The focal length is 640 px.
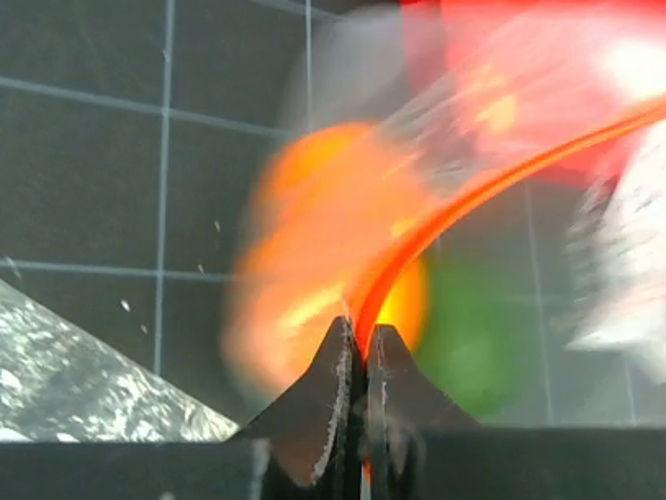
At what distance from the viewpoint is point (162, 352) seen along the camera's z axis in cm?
38.6

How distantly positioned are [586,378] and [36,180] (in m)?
0.448

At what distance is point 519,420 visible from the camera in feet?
1.625

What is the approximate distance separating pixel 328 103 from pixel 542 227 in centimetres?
22.0

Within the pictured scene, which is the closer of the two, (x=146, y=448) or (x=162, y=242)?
(x=146, y=448)

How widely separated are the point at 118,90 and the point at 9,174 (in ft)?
0.279

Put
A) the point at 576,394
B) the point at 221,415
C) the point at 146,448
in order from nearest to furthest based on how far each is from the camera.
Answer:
the point at 146,448 → the point at 221,415 → the point at 576,394

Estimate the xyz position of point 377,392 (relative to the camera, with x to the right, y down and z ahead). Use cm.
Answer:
(0.7, 2.3, 10.1)

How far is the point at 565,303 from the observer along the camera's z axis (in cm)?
55.0

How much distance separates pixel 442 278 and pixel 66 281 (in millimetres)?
265

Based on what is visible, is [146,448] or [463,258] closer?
[146,448]

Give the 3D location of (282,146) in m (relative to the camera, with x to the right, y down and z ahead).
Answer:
(-0.035, -0.073, 0.458)

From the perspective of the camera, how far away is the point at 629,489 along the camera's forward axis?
3.1 centimetres

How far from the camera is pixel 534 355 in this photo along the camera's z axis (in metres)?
0.519

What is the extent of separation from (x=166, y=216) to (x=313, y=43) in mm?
184

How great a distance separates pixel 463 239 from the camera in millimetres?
515

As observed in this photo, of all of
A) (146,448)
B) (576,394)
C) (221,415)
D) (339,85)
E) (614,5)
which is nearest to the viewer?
(146,448)

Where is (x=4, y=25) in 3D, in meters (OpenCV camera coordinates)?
(-0.192, -0.132, 0.390)

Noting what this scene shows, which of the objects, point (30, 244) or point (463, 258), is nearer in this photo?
point (30, 244)

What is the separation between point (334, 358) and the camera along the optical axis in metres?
0.119

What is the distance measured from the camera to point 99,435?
358mm

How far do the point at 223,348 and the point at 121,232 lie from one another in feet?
0.303

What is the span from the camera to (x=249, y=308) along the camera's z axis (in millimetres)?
418
